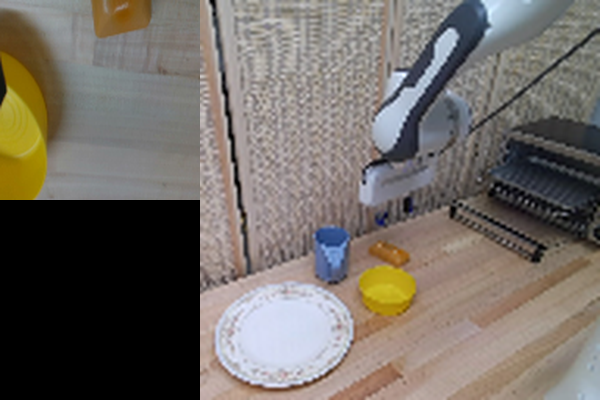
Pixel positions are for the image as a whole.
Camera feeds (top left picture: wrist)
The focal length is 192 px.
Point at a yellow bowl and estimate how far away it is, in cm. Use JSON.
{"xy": [19, 125], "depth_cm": 20.6}
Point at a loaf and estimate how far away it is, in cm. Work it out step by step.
Pixel: (121, 16)
Endpoints: (94, 18), (149, 18)
Apparent size = 149 − 94 = 55 px
True size ≈ 4.2 cm
Distance = focal length × true size ÷ apparent size = 192 × 4.2 ÷ 55 = 14.7 cm
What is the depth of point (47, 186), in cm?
23.9
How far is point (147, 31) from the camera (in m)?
0.17
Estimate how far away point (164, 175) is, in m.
0.23
